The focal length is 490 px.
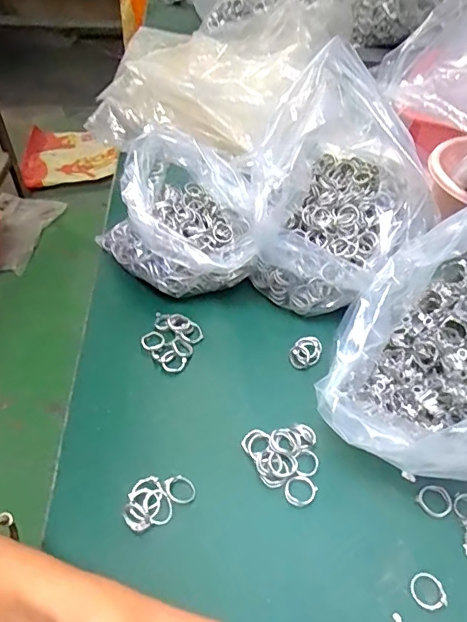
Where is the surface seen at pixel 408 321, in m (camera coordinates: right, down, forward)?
(0.137, 0.009, 0.383)

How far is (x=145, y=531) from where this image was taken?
1.091ft

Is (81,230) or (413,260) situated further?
(81,230)

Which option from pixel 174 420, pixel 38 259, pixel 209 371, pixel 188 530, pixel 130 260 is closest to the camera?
pixel 188 530

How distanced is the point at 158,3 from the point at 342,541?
1062mm

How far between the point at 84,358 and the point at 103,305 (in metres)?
0.067

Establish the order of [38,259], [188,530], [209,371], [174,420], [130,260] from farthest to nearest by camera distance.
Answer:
[38,259]
[130,260]
[209,371]
[174,420]
[188,530]

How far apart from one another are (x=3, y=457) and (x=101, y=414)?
1014mm

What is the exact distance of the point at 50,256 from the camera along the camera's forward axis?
149.3 cm

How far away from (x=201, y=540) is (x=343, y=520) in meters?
0.101

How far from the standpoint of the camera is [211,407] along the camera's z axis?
1.311 feet

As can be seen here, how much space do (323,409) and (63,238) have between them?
136.3 cm

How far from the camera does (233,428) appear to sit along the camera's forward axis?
38.7 centimetres

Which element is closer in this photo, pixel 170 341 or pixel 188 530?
pixel 188 530

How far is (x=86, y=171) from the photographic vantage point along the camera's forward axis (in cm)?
175.8

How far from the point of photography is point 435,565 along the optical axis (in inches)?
12.97

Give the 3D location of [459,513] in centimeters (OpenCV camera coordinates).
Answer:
(16.2, 14.5, 35.0)

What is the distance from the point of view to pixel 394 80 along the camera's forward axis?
56.8 centimetres

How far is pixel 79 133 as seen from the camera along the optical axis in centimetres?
187.9

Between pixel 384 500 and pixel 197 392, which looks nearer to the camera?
pixel 384 500

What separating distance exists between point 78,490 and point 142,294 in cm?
19.7

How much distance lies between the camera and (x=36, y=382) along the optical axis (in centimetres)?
129.5

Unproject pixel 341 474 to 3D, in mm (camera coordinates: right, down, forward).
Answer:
(82, 123, 370)
